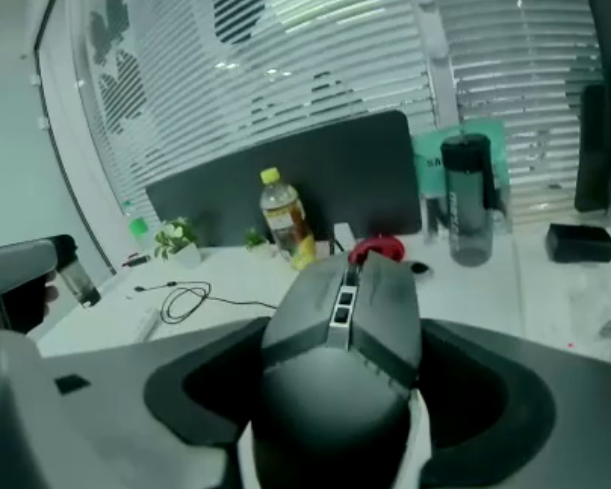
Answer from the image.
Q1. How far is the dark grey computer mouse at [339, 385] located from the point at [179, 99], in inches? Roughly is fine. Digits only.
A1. 28

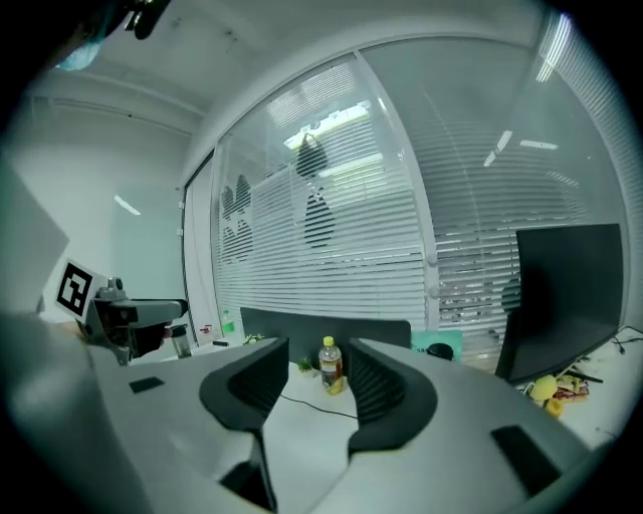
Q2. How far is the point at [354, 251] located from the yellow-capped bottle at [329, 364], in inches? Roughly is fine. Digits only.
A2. 15

